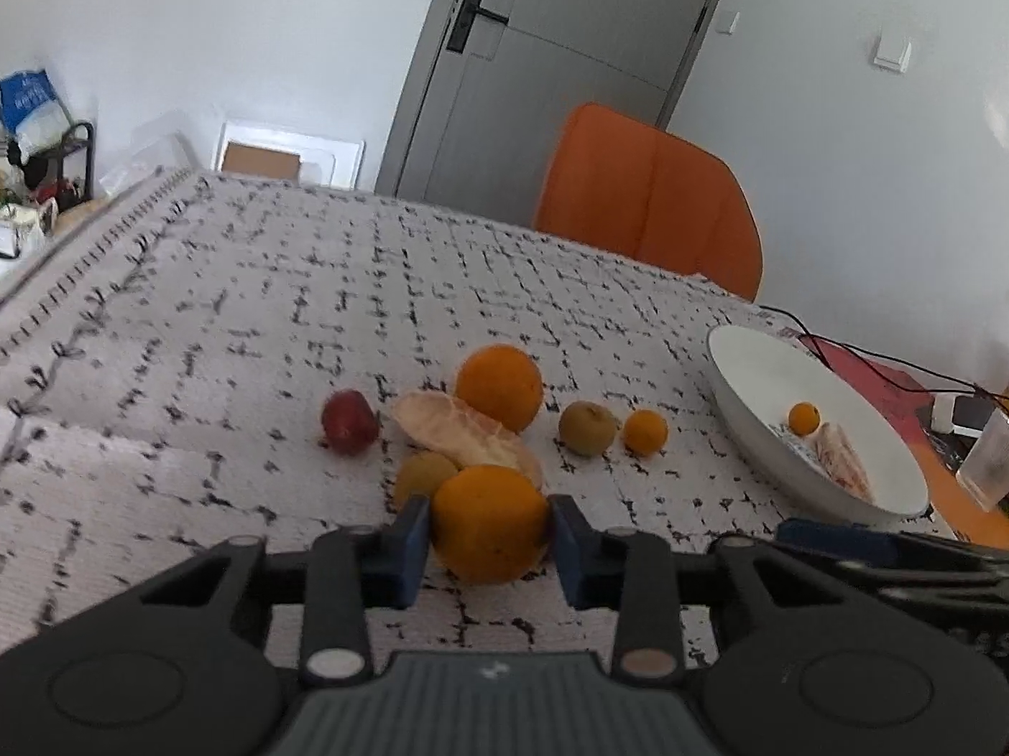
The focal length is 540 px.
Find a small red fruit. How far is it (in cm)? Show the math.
Location: (350, 421)
Opposite edges: (328, 398), (365, 450)
Size in pixels = sqrt((365 - 328)**2 + (450 - 398)**2) = 64 px
Actual size ~ 2.5 cm
Depth = focal length * actual size / size in pixels = 540 * 2.5 / 64 = 21.1 cm
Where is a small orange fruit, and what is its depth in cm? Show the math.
Location: (644, 431)
Opposite edges: (631, 452), (659, 413)
Size in pixels = sqrt((659 - 631)**2 + (452 - 413)**2) = 48 px
Actual size ~ 2.5 cm
Depth = focal length * actual size / size in pixels = 540 * 2.5 / 48 = 28.1 cm
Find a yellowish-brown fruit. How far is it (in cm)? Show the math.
Location: (422, 477)
Opposite edges: (393, 502), (442, 454)
Size in pixels = sqrt((442 - 393)**2 + (502 - 454)**2) = 69 px
Actual size ~ 2.5 cm
Depth = focal length * actual size / size in pixels = 540 * 2.5 / 69 = 19.6 cm
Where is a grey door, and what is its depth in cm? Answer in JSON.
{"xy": [571, 46], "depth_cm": 146.8}
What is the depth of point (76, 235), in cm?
26.5
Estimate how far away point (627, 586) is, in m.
0.081
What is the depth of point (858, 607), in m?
0.063
